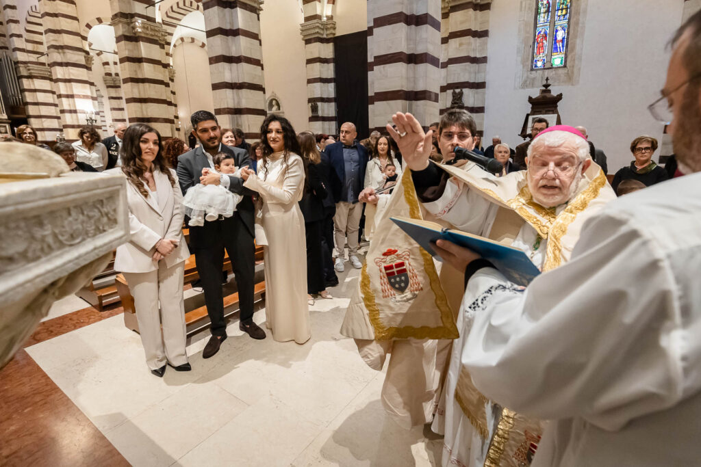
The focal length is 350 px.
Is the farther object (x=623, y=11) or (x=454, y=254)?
(x=623, y=11)

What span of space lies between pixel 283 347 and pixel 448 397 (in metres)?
1.88

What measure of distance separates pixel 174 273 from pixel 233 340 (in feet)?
3.10

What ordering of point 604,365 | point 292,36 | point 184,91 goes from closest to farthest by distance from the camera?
point 604,365 → point 292,36 → point 184,91

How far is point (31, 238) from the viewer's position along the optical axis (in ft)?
1.74

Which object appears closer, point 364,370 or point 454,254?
point 454,254

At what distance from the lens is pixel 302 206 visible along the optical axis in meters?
4.21

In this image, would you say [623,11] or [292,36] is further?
[292,36]

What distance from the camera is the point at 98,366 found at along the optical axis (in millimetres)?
2869

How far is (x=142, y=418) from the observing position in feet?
7.55

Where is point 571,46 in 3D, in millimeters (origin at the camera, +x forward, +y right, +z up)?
(8789, 5602, 4759)

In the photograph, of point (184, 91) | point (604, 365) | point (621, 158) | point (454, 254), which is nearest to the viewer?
point (604, 365)

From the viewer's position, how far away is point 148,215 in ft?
8.27

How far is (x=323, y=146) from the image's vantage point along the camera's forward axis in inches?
290

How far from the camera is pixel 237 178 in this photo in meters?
2.82

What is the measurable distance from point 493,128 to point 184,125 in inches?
536

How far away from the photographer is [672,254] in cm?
44

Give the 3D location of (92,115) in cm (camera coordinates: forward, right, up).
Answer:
(1177, -878, 403)

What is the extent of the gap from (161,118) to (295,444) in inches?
383

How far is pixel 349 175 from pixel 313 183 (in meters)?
1.10

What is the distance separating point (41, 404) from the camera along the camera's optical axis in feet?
7.89

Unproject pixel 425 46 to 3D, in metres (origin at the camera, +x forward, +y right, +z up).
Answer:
(5.65, 1.22, 3.06)

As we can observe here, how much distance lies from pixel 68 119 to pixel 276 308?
12.8 metres
